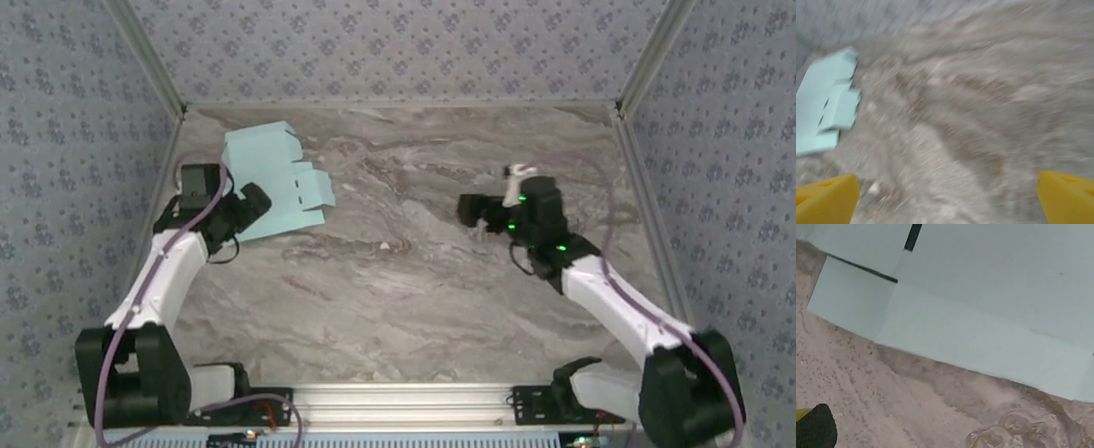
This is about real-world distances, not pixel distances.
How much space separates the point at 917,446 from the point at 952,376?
0.162 feet

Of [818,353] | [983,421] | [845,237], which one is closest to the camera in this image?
[845,237]

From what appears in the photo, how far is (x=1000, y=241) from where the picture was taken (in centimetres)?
19.4

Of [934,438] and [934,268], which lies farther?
[934,438]

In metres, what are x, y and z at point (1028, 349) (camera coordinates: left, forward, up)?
(-0.056, 0.209, -0.009)

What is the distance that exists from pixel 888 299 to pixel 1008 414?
0.12 m

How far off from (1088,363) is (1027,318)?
0.06m

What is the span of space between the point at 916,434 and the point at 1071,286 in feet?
0.47

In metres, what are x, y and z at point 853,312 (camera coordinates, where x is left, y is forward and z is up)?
(0.053, 0.189, 0.014)

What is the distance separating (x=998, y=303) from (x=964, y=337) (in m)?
0.03

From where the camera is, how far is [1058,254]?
20.5cm

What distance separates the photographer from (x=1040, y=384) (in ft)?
0.71

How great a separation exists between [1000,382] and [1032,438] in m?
0.05

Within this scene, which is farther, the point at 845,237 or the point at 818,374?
the point at 818,374

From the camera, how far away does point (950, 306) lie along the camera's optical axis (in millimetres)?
191

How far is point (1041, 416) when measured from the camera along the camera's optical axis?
0.23 m

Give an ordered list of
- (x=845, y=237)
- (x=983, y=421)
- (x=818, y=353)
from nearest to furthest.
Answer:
(x=845, y=237) → (x=818, y=353) → (x=983, y=421)

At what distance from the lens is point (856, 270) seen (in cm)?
18.6

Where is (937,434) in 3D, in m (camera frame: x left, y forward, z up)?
(0.004, 0.217, -0.064)

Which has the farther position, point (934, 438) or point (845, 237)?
point (934, 438)

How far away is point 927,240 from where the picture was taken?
18.2 centimetres

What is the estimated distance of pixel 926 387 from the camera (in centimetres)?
21.4

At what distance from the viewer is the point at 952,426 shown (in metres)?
0.22
